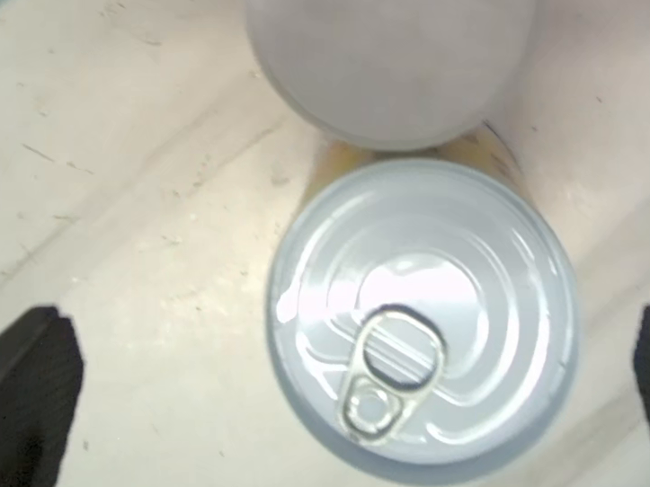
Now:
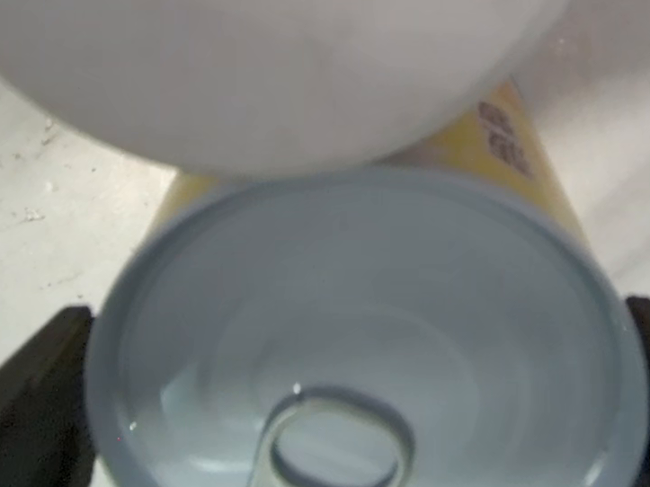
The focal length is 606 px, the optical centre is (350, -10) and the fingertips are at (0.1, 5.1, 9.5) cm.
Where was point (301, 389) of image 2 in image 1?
[382, 308]
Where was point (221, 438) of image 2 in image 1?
[333, 339]
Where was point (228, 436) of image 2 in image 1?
[337, 338]
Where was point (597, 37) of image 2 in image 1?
[571, 136]
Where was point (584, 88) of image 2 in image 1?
[565, 174]
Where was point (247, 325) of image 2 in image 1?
[356, 263]
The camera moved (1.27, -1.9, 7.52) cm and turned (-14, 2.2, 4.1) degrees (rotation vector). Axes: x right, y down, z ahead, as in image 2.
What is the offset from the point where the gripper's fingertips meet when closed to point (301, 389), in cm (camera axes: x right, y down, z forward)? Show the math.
Match in image 1: (382, 308)
Lens distortion: small
Without the rotation = (382, 308) rotated by (14, -2.2, -4.1) degrees = (372, 135)
Shift in y = 135 − 389 = -254 px
Pixels from centre = 135 − (-10) = 145 px
Depth = (focal length × move down − pixels from centre × move ahead) ÷ shift = (606 × (-1.9) − 145 × 7.52) ÷ (-254) = (-1151.4 − 1090.4) ÷ (-254) = -2241.8 ÷ (-254) = 8.8 cm
Right of the camera ≈ -0.7 cm
Down from the camera ≈ 5.4 cm
Offset = (right, down, depth) − fingertips = (-0.7, 5.4, 8.8) − (0.1, 5.1, 9.5) = (-0.8, 0.3, -0.7) cm
Would closing now pinch that exact spot? yes
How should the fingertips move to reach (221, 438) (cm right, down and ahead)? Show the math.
Match in image 1: (333, 339)
Lens distortion: small
Without the rotation = (333, 339) rotated by (14, -2.2, -4.1) degrees = (330, 164)
Shift in y = 164 − 438 = -274 px
Pixels from centre = 164 − (-10) = 174 px
Depth = (focal length × move down − pixels from centre × move ahead) ÷ shift = (606 × (-1.9) − 174 × 7.52) ÷ (-274) = (-1151.4 − 1308.48) ÷ (-274) = -2459.88 ÷ (-274) = 9.0 cm
Right of the camera ≈ -1.9 cm
Down from the camera ≈ 6.2 cm
Offset = (right, down, depth) − fingertips = (-1.9, 6.2, 9.0) − (0.1, 5.1, 9.5) = (-2.0, 1.1, -0.5) cm
Would closing now pinch that exact spot? yes
